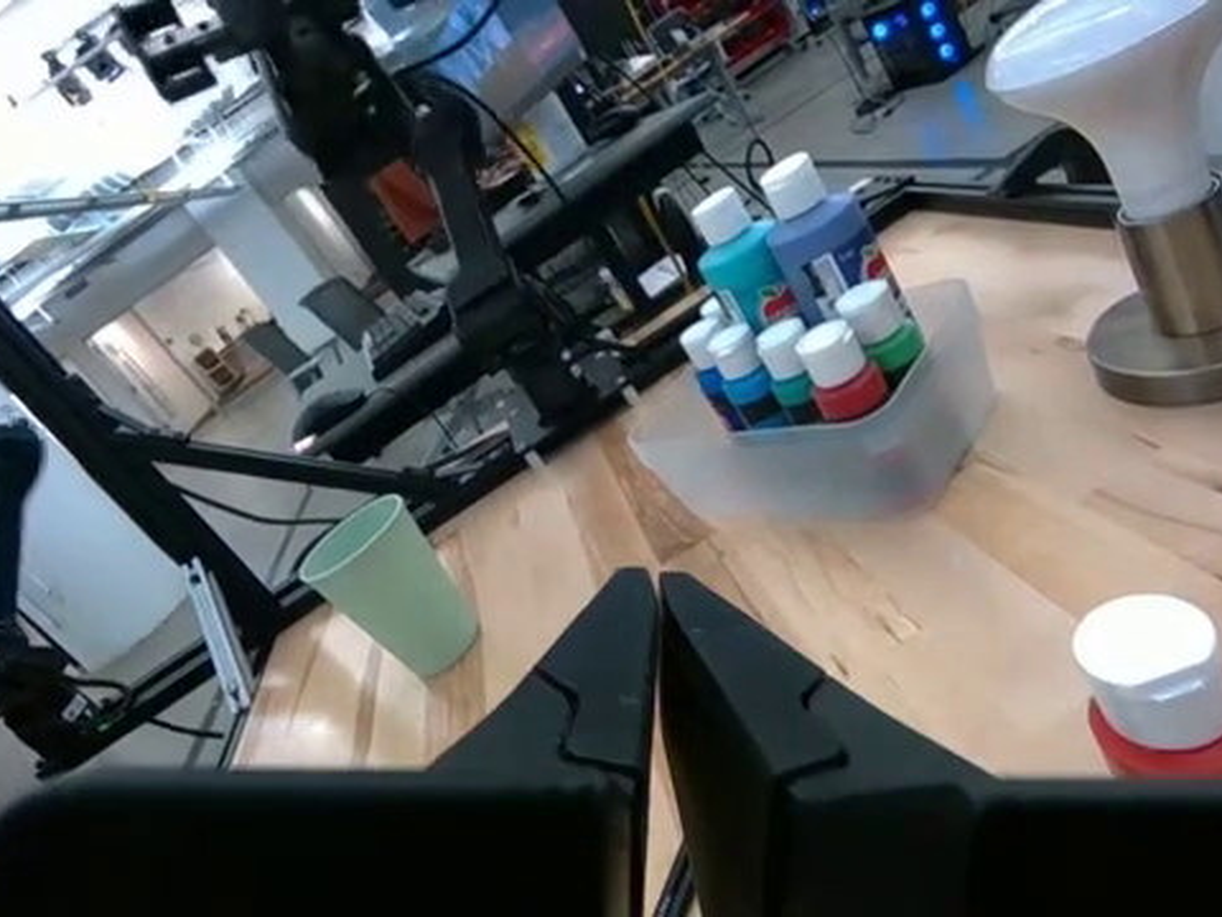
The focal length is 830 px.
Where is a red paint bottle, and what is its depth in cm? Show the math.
Pixel: (851, 390)
Edges: (821, 324), (861, 415)
Apparent span = √((861 − 821)² + (415 − 324)²) = 99 px
Real span ≈ 4.8 cm
Distance = focal length × real span ÷ apparent span = 830 × 4.8 ÷ 99 = 40.2 cm
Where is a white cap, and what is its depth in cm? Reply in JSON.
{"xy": [1146, 648], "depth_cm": 17.5}
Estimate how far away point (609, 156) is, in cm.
116.1
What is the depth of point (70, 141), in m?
4.098
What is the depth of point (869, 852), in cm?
4.6
